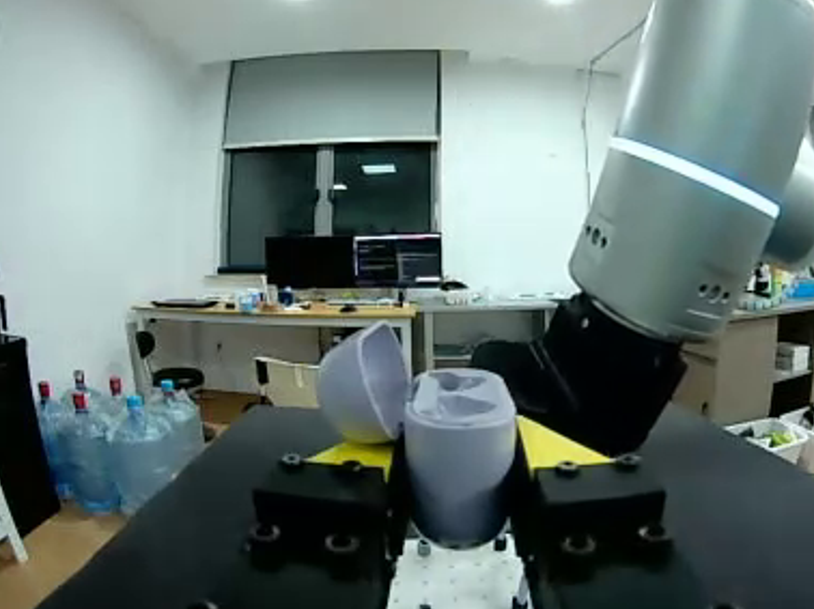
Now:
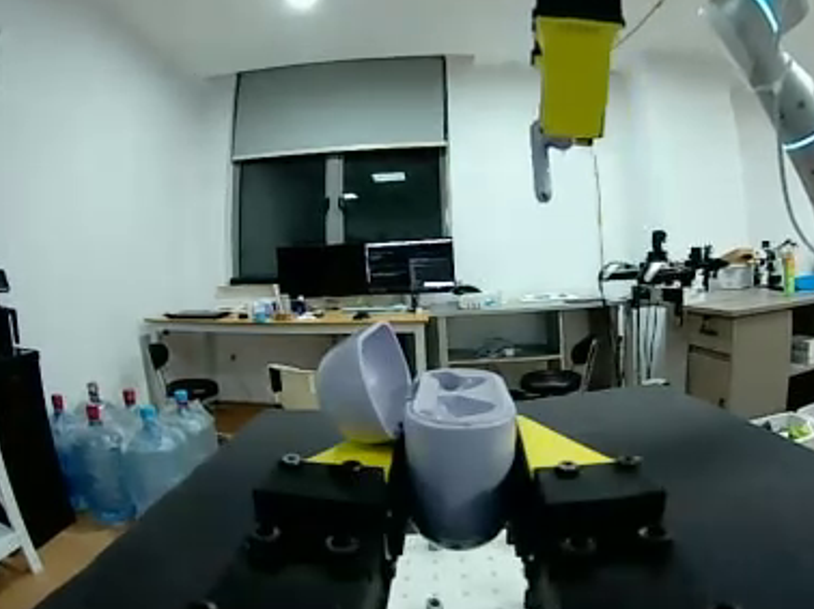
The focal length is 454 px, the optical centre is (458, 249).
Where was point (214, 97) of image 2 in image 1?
[207, 85]
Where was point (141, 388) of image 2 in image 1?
[127, 376]
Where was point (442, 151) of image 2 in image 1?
[433, 146]
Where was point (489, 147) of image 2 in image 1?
[481, 143]
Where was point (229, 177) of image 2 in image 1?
[220, 165]
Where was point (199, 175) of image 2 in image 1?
[189, 163]
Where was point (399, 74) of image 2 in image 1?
[393, 67]
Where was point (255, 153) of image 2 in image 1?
[246, 142]
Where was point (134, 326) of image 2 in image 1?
[121, 313]
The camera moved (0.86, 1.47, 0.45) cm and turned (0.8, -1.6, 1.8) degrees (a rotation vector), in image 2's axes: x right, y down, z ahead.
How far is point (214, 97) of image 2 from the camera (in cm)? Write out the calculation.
In image 1: (207, 85)
Lens distortion: too large to triangulate
Depth: about 291.1 cm
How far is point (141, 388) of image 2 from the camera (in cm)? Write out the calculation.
In image 1: (127, 376)
Lens distortion: too large to triangulate
Depth: about 203.0 cm
